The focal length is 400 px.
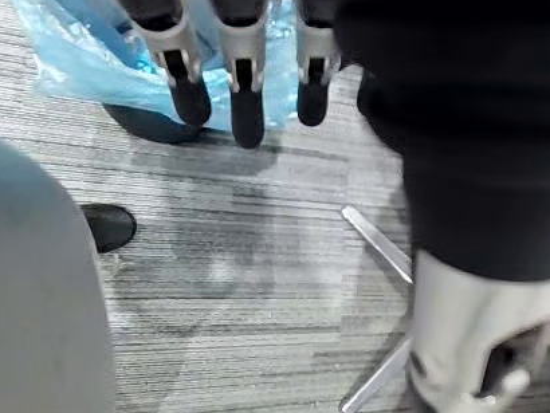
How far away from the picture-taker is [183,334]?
56.8 cm

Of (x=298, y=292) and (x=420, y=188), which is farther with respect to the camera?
(x=298, y=292)

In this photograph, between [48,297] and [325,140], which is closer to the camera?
[48,297]

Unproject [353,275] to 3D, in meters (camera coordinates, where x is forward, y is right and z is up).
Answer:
(0.655, 0.130, -0.112)

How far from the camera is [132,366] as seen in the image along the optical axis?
544mm

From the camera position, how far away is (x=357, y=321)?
65.3cm

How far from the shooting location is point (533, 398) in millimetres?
748

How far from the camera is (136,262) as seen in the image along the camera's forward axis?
1.810 feet

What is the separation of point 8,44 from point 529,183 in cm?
63.9

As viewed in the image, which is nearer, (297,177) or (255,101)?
(255,101)

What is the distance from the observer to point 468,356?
74mm

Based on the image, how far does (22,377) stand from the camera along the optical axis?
134mm

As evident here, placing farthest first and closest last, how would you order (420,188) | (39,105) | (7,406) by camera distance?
1. (39,105)
2. (7,406)
3. (420,188)

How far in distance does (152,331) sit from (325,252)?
279mm

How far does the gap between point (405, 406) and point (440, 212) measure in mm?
728

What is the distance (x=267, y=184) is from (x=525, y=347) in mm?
555

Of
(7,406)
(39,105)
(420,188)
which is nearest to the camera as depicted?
(420,188)

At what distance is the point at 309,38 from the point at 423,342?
0.10 metres

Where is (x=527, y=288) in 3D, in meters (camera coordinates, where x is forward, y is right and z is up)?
(0.056, 0.036, -0.012)

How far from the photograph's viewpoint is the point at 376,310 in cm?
66.4

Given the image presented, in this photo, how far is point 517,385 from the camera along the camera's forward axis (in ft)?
0.26

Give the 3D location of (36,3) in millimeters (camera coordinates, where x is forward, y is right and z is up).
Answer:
(268, -152, 130)

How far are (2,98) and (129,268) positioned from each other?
0.26 meters
